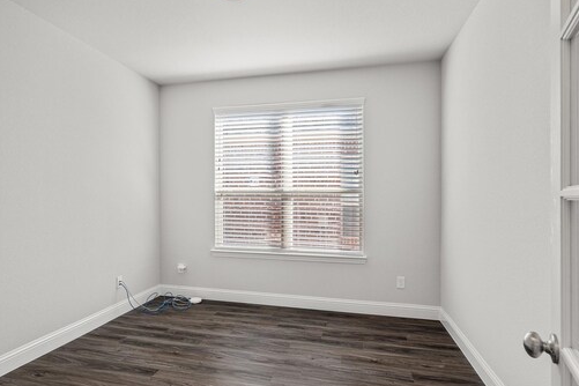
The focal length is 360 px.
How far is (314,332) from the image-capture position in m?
3.11

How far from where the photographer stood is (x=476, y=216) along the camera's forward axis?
2.52 meters

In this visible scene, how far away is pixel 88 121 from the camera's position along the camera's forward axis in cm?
300

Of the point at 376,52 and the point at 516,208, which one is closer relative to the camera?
the point at 516,208

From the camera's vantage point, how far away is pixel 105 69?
3.19m

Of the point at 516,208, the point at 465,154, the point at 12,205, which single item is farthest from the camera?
the point at 465,154

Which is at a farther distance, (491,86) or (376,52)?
(376,52)

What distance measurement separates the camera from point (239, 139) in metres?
3.91

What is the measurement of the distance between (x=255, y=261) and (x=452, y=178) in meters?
2.06

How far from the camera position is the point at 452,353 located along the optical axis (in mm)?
2762

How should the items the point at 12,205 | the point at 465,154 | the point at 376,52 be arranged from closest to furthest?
the point at 12,205 < the point at 465,154 < the point at 376,52

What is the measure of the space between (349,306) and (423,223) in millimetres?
1089

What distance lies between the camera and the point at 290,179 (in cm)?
379

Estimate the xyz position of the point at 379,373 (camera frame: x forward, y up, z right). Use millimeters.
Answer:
(2413, -1197, 590)

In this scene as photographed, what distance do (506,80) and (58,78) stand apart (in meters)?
3.05

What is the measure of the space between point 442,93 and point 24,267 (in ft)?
12.2

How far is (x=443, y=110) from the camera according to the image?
341 centimetres

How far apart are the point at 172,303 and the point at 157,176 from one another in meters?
1.43

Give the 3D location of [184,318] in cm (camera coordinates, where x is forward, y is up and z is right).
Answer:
(337, -120, -101)

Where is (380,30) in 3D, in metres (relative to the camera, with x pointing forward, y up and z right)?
(2.87, 1.26, 0.70)

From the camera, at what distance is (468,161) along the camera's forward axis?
2.68 metres

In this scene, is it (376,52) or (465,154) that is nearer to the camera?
(465,154)

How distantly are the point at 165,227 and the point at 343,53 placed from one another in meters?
2.65
